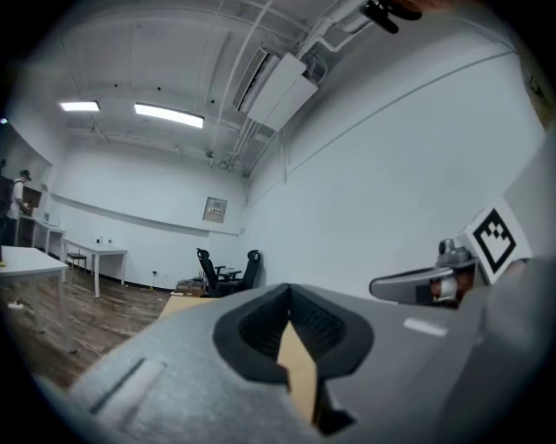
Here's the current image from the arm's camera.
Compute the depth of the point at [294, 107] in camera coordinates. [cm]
129.8 centimetres
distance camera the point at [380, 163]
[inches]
26.3 inches
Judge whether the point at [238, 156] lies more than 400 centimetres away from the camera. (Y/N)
N
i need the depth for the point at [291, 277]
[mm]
1205 millimetres
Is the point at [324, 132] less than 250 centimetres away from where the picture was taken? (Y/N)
Y
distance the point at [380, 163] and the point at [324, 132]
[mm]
770 millimetres
